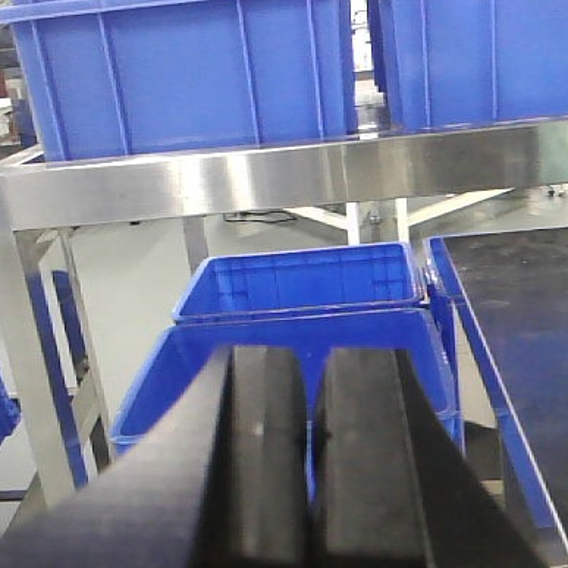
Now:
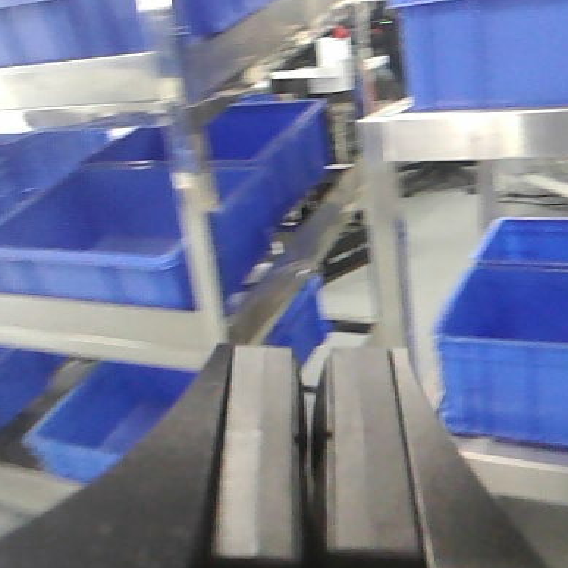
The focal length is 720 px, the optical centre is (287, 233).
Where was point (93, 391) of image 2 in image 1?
out of view
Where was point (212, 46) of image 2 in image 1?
out of view
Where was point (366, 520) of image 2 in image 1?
moved
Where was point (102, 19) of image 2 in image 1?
out of view
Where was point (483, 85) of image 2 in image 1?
[130, 124]
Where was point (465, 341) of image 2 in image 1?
hidden
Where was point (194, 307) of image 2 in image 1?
out of view
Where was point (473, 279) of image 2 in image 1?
[170, 345]
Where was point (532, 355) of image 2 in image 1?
hidden
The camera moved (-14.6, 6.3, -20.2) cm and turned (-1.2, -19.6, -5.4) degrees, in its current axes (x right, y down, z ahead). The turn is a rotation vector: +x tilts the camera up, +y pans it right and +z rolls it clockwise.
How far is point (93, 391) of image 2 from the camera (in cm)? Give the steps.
Same point in image 1: out of view, so can't triangulate
Depth ≈ 154.8 cm
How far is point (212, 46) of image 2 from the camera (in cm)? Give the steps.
Same point in image 1: out of view, so can't triangulate
Depth ≈ 110.5 cm
